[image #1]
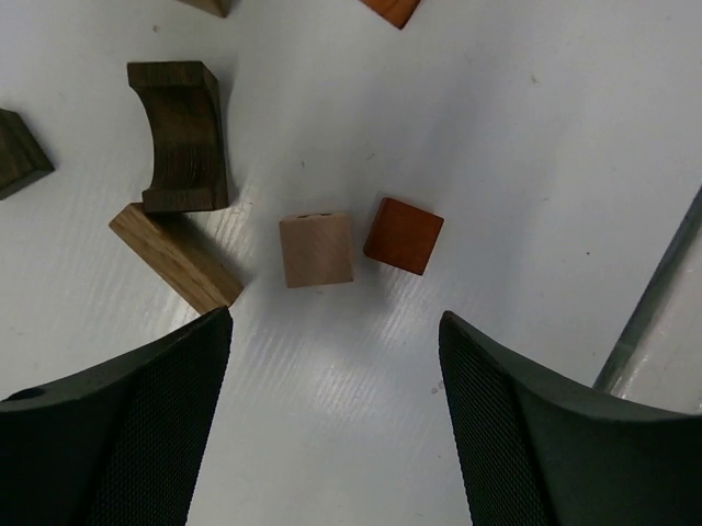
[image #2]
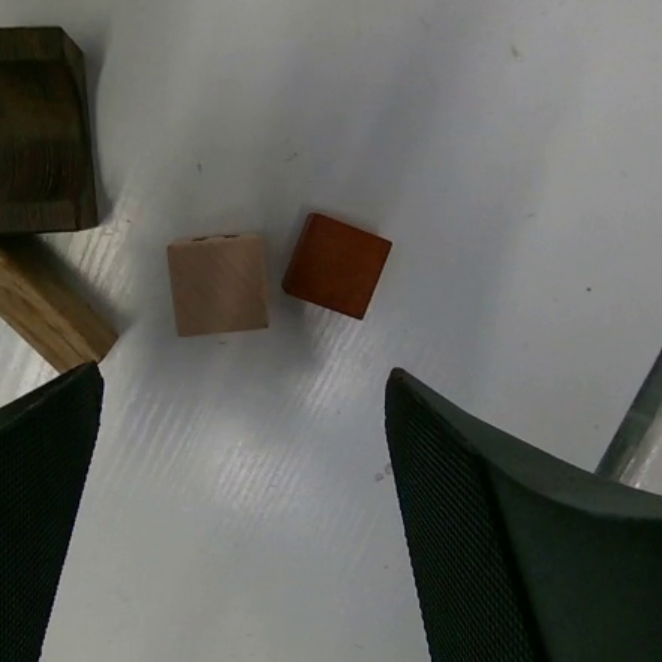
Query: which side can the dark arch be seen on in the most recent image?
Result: left
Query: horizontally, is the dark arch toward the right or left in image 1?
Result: left
